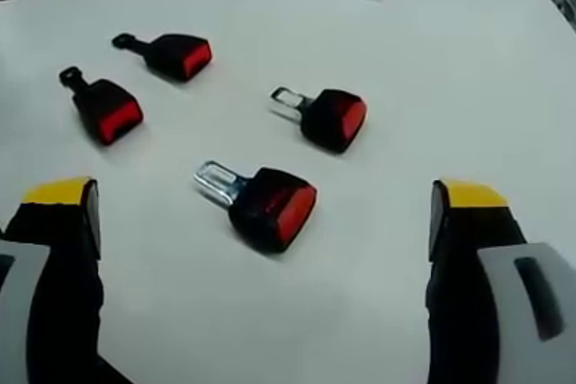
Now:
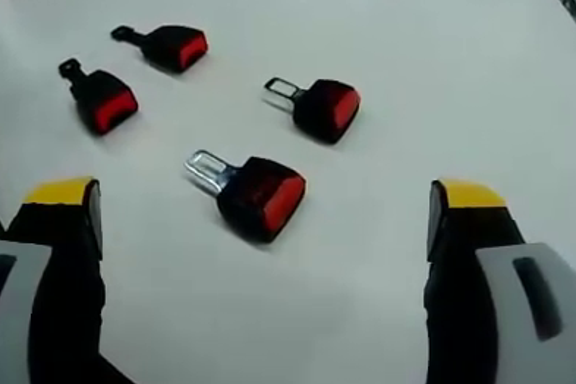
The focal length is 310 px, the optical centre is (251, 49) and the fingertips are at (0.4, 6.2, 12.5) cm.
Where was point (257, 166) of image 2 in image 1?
[268, 177]
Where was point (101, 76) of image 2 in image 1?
[105, 86]
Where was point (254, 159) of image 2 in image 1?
[264, 169]
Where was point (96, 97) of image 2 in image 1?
[99, 107]
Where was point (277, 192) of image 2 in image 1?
[290, 203]
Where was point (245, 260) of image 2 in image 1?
[256, 270]
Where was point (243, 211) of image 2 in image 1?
[256, 223]
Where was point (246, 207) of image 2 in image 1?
[259, 218]
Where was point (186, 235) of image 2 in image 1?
[196, 246]
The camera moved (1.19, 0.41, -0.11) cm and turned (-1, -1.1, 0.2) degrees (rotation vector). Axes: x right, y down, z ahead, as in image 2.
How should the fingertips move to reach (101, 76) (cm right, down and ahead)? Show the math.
In image 1: (105, 86)
Lens distortion: large, but it mostly cancels out here
Without the rotation = (105, 86) rotated by (1, 1.1, -0.2) degrees = (113, 81)
Shift in x = 113 − 101 = 12 px
Pixels from centre = 113 − 251 = -138 px
Depth = (focal length × move right − pixels from centre × move ahead) / shift = (310 × 1.19 − (-138) × (-0.11)) / 12 = (368.9 − 15.18) / 12 = 353.72 / 12 = 29.5 cm
Right of the camera ≈ -15.5 cm
Down from the camera ≈ 2.8 cm
Offset = (right, down, depth) − fingertips = (-15.5, 2.8, 29.5) − (0.4, 6.2, 12.5) = (-15.9, -3.4, 17.0) cm
Would the fingertips close on that exact spot? no
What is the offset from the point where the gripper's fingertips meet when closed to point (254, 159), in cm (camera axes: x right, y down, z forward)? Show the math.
In image 1: (264, 169)
Lens distortion: too large to triangulate
Estimated depth ≈ 21.4 cm
Right of the camera ≈ 0.2 cm
Down from the camera ≈ 7.9 cm
Offset = (right, down, depth) − fingertips = (0.2, 7.9, 21.4) − (0.4, 6.2, 12.5) = (-0.2, 1.7, 8.9) cm
Would the fingertips close on that exact spot? no
